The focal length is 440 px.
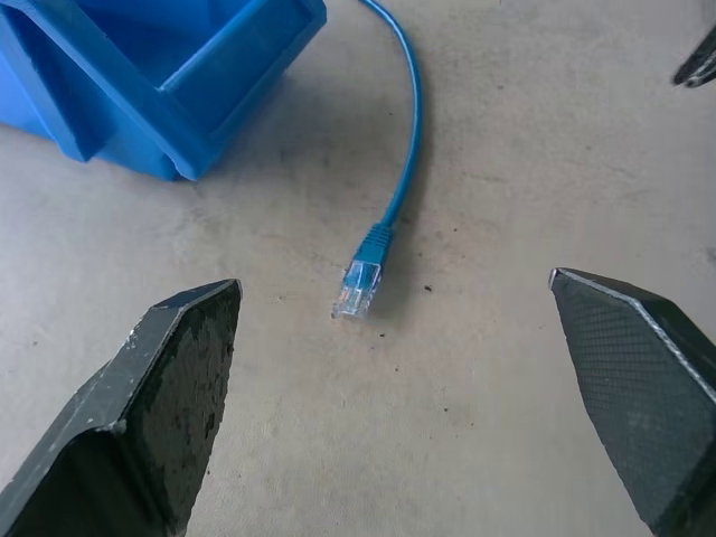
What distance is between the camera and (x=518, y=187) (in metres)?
0.203

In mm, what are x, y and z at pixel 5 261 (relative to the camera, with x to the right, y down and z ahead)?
(-134, -3, 165)

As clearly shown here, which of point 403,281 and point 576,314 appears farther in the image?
point 403,281

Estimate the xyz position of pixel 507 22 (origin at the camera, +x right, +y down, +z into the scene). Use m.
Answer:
(0.097, -0.162, 0.287)

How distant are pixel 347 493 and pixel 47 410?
97 mm

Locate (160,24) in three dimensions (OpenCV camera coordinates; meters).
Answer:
(-0.097, -0.121, 0.214)

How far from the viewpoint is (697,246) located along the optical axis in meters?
0.192

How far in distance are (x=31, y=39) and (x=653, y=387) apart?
0.170 m

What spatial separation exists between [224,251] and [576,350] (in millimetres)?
129

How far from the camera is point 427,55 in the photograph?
10.14 inches

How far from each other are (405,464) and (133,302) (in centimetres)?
10.9

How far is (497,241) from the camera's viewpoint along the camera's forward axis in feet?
0.606

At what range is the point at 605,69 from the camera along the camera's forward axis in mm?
266

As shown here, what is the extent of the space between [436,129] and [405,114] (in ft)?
0.060

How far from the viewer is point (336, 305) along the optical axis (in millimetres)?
160

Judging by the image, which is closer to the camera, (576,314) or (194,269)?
(576,314)

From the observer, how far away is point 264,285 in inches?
6.50

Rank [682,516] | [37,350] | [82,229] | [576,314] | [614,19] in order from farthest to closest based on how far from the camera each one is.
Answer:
[614,19] > [82,229] > [37,350] > [576,314] > [682,516]

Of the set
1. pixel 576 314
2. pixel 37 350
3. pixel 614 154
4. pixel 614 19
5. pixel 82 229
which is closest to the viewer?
pixel 576 314

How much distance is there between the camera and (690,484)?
6.1cm

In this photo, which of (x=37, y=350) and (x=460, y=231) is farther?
(x=460, y=231)

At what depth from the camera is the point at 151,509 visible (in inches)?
2.47

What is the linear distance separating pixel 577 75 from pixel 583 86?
0.011 m
